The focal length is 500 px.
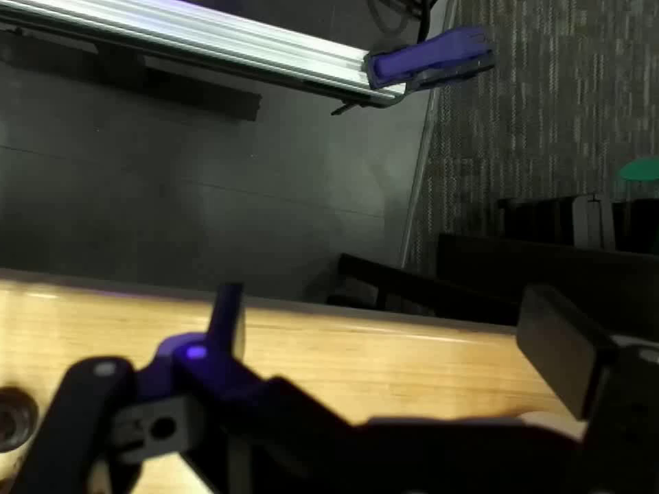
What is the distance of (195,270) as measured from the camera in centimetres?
131.0

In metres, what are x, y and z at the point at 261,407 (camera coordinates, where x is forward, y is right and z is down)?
(0.088, -0.012, 0.028)

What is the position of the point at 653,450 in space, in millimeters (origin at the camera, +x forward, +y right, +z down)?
(84, 51, 32)

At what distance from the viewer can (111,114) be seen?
122.1 cm

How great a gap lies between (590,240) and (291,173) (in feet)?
2.586

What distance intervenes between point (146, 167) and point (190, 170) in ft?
0.361

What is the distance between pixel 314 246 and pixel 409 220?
30.0 cm

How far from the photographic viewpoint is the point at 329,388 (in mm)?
295

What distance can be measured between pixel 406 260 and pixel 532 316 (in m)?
1.377

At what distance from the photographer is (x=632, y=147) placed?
69.50 inches

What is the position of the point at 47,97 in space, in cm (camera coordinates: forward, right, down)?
(117.4, -68.2, -36.2)

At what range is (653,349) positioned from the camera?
4.83 inches

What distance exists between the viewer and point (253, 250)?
1355mm

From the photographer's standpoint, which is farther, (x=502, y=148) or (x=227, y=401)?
(x=502, y=148)

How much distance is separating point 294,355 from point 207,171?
109.2 centimetres

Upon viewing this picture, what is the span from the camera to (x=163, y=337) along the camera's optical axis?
0.863 ft

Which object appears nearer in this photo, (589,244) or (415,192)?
(589,244)

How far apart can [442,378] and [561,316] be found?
187 mm

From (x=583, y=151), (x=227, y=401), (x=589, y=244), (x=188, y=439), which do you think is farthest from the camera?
(x=583, y=151)

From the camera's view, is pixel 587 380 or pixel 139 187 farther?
pixel 139 187

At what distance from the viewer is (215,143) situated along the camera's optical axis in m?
1.305

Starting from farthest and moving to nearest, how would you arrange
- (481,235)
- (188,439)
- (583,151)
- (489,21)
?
1. (583,151)
2. (489,21)
3. (481,235)
4. (188,439)

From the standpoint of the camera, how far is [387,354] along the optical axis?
0.305 meters
